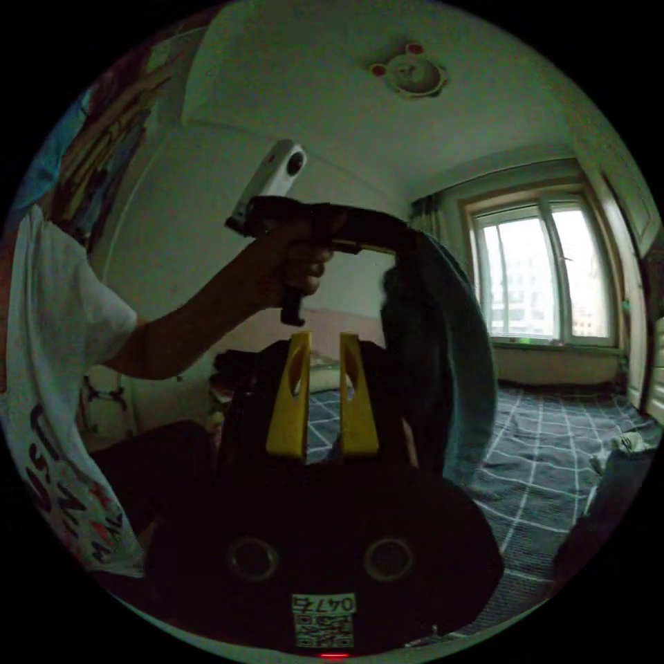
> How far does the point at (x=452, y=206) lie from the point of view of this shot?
213.4 cm
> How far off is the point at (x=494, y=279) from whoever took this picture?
198.3 cm
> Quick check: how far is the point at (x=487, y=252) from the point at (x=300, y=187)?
250.8 cm
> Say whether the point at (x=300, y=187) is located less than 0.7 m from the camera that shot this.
No
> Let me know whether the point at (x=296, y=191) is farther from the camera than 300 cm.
No
